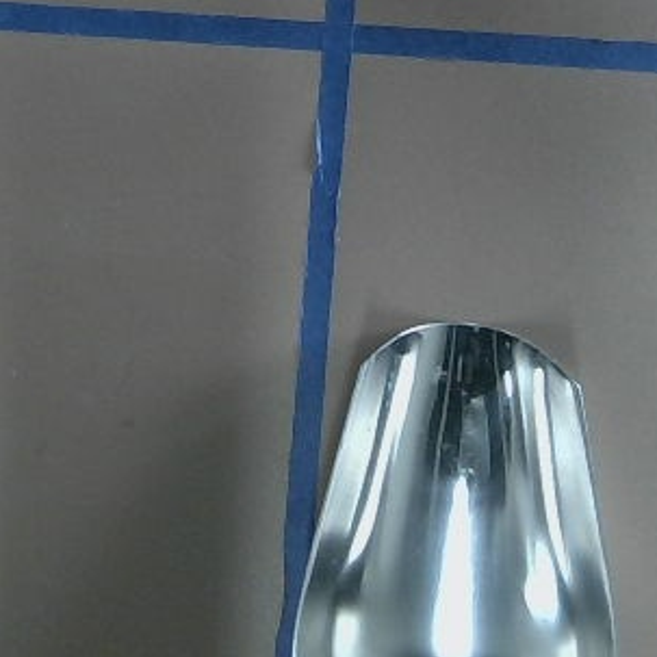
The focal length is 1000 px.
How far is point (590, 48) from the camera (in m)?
0.34
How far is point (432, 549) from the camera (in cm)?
31.8
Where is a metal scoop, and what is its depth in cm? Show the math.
Pixel: (454, 608)
Edges: (319, 524), (597, 524)
Size in pixels = 597 − 319 = 278 px
Physical size ≈ 8.8 cm
Distance from the camera = focal length × physical size ÷ size in pixels = 1000 × 8.8 ÷ 278 = 31.7 cm
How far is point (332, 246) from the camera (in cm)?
34.3
